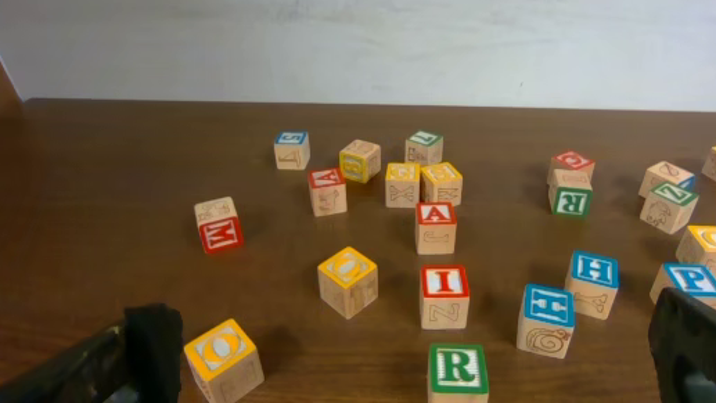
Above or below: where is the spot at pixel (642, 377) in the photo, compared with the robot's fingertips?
Below

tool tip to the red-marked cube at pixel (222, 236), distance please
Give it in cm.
30.2 cm

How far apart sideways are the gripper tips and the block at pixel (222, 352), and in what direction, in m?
Left: 0.099 m

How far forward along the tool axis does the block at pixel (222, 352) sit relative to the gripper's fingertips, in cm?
10.6 cm

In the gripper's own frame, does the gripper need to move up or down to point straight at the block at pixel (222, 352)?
Down

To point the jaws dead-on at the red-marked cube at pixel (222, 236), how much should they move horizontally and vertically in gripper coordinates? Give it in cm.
Left: 14.4 cm / down: 13.7 cm

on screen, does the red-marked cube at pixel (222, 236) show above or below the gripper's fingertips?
Above

